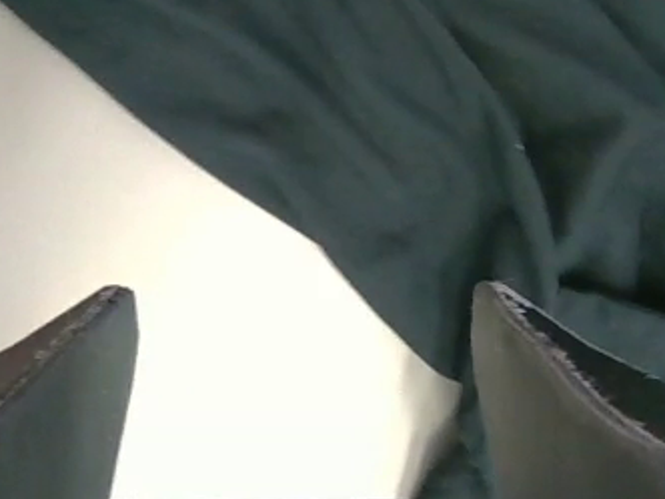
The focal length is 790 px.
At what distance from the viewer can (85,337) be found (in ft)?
0.374

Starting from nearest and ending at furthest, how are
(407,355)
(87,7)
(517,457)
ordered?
(517,457) < (87,7) < (407,355)

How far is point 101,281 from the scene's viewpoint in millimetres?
311

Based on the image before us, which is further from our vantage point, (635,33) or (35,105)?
(635,33)

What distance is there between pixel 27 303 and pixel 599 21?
254mm

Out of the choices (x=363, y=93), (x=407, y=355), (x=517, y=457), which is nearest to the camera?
(x=517, y=457)

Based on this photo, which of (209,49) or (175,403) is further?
(175,403)

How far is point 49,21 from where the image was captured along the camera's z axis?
0.270 meters

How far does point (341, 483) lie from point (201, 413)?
0.264ft

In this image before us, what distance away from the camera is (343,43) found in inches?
11.71

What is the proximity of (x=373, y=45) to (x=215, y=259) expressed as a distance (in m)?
0.107

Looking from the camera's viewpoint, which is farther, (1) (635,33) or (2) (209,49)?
(1) (635,33)

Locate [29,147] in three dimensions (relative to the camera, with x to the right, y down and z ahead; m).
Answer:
(-0.113, -0.038, 0.285)

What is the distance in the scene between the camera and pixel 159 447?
346mm

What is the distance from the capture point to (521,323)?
0.399 feet

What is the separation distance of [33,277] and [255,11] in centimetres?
13.5

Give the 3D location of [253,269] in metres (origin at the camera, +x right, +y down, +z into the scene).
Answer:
(-0.033, 0.008, 0.326)

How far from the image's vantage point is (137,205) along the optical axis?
30.4 centimetres

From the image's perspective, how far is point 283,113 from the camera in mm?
301

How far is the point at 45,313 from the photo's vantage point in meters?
0.310

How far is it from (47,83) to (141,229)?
0.067 m

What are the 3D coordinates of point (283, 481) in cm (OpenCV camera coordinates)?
(-2.3, 10.8, 36.9)

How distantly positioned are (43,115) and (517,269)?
0.652 feet
